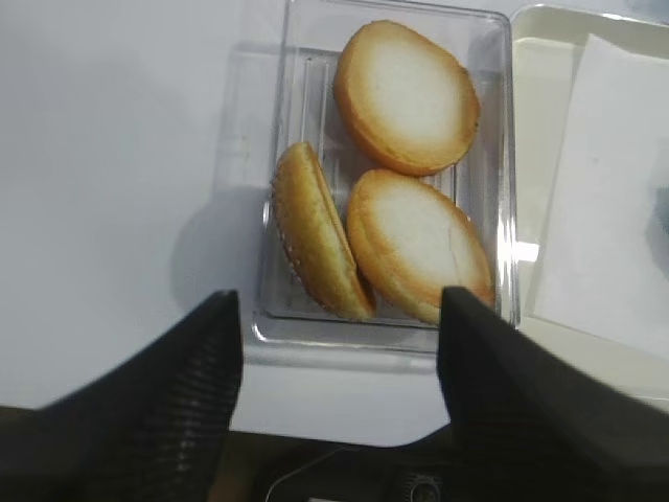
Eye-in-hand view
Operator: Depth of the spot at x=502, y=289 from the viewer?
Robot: 281 mm.
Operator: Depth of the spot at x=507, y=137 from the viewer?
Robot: 300 mm.
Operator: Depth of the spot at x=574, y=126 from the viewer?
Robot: 349 mm.
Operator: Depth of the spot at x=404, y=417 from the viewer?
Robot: 294 mm.
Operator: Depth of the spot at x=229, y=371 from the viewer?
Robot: 108 mm.
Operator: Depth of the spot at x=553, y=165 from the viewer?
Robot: 340 mm.
